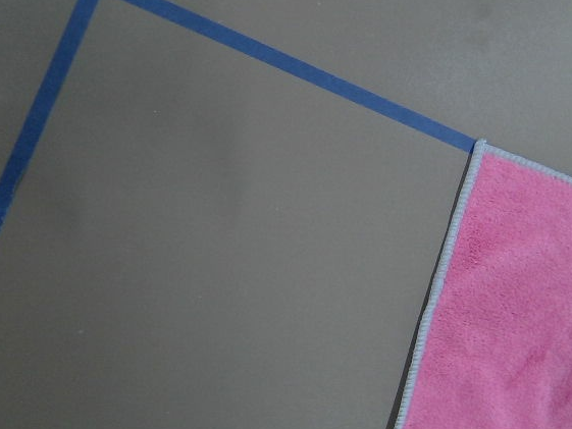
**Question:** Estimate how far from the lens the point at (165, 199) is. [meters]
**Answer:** Roughly 0.270 meters.

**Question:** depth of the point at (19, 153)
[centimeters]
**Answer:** Roughly 25.4 centimeters.

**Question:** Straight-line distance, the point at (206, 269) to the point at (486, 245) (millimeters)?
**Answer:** Roughly 182 millimeters.

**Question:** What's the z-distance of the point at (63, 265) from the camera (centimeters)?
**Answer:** Roughly 25.9 centimeters.

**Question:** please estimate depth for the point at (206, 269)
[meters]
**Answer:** Roughly 0.275 meters.

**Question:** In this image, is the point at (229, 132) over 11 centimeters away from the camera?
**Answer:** Yes.

